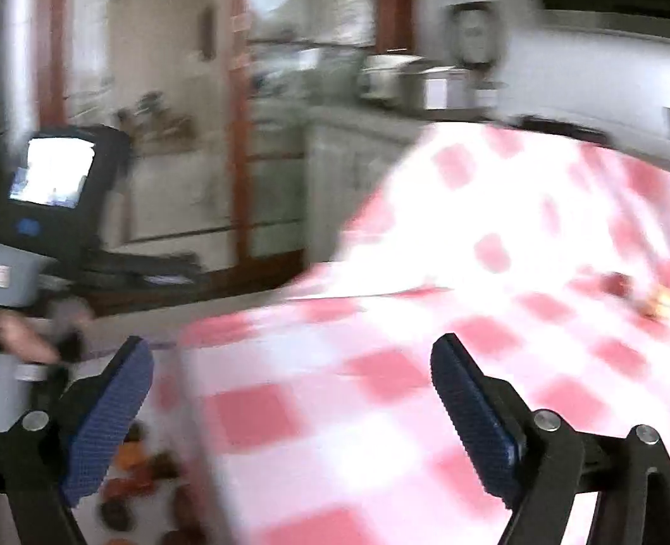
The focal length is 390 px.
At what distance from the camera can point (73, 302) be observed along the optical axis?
0.187m

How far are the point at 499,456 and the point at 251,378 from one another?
25.2 cm

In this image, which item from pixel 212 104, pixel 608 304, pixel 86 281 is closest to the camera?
pixel 86 281

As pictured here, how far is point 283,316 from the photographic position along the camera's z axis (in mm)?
379

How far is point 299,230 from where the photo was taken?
6.041 feet

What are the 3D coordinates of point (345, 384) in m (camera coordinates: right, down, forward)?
(0.010, 0.089, 0.303)

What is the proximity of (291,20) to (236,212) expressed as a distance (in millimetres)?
883

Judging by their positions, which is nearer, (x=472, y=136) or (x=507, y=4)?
(x=472, y=136)

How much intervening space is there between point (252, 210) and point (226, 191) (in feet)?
0.488

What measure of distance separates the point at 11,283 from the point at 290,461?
20.3 centimetres

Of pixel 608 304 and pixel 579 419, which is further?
pixel 608 304

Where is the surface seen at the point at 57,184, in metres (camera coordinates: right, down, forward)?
(-0.172, -0.052, 0.193)

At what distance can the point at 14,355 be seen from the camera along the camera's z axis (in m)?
0.177

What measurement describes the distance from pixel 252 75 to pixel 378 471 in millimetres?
1569

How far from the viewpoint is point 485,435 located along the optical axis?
84mm

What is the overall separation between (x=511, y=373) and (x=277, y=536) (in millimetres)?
237

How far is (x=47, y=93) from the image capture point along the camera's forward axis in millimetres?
1028

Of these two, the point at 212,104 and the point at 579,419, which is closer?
the point at 579,419

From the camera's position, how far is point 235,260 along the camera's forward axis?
177.6 cm

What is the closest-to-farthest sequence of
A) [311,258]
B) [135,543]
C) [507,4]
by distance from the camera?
1. [135,543]
2. [507,4]
3. [311,258]

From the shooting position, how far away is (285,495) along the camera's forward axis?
211mm

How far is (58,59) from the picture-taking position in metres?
1.001

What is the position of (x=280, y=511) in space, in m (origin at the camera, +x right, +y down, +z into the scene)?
(-0.028, 0.143, 0.199)
